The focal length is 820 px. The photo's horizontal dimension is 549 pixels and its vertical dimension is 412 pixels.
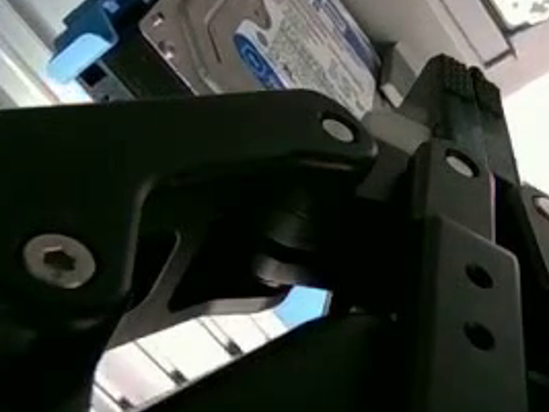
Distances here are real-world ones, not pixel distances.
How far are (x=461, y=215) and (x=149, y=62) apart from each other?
0.349 ft

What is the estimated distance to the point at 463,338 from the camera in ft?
0.28

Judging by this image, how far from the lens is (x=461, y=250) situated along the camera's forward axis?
0.10 m

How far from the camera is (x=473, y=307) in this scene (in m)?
0.09

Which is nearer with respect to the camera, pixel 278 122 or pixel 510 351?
pixel 510 351

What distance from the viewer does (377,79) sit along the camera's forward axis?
316mm

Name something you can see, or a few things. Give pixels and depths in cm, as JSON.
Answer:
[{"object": "disk", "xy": [241, 31], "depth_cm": 23.2}]

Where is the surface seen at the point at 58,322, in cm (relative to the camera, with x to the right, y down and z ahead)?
(-1.8, 1.0, 7.5)

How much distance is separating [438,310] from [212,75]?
132 millimetres

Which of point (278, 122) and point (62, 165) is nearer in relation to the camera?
point (62, 165)

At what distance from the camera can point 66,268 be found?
79 mm

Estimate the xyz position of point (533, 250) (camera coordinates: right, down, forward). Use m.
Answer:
(0.037, 0.006, 0.114)

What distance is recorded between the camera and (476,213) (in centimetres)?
11.2

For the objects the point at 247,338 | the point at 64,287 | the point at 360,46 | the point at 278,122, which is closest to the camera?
the point at 64,287

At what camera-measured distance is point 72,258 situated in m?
0.08

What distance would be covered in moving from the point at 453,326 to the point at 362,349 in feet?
0.03

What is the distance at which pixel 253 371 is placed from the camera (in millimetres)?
81

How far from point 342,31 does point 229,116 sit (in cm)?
21.0
